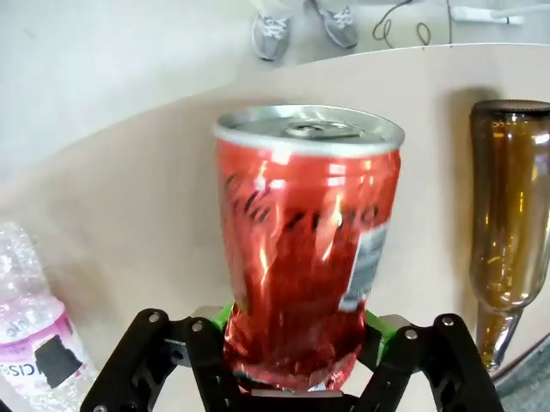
The distance from the camera to the spot at pixel (477, 155) is 14.1cm.
The distance from the camera to the red can at (305, 249) is 8.2cm.
The distance from the camera to the spot at pixel (105, 211) is 13.7cm.
